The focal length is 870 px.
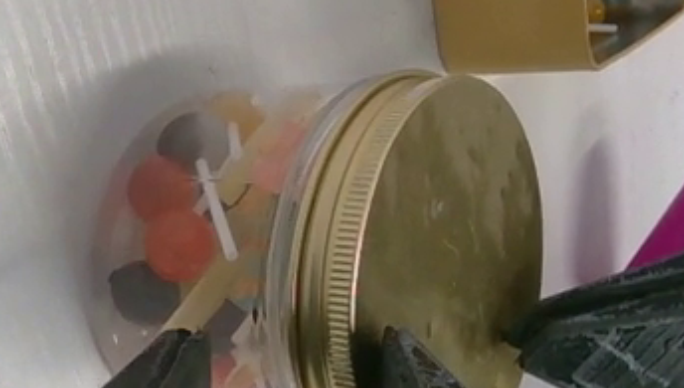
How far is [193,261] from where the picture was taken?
161 millimetres

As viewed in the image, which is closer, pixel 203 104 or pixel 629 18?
pixel 203 104

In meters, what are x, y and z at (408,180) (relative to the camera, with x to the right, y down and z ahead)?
(0.011, -0.002, 0.147)

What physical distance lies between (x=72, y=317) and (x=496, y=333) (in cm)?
8.7

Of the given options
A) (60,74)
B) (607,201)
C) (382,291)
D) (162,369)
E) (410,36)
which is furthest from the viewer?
(607,201)

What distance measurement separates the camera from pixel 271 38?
0.215 meters

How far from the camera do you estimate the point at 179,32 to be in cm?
19.1

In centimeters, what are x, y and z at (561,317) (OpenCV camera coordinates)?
(4.7, 2.6, 18.6)

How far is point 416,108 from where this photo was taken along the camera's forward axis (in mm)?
149

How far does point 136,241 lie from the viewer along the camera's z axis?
6.80 inches

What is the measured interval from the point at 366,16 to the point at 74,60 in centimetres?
10.2

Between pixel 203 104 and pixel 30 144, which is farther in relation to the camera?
pixel 203 104

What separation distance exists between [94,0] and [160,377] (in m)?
0.089

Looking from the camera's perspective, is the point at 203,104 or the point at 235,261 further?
the point at 203,104

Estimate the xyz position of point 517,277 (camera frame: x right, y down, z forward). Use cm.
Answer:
(3.8, 1.8, 18.7)

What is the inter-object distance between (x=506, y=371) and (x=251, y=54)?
0.095 meters

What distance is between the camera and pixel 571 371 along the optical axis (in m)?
0.189

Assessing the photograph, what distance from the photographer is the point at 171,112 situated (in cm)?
19.0

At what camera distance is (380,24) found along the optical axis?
0.829 feet

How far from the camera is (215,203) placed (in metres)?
0.162

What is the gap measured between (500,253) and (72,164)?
88 mm

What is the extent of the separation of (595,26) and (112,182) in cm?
17.1

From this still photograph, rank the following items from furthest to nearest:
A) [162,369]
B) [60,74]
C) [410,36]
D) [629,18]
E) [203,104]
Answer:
[629,18]
[410,36]
[203,104]
[60,74]
[162,369]
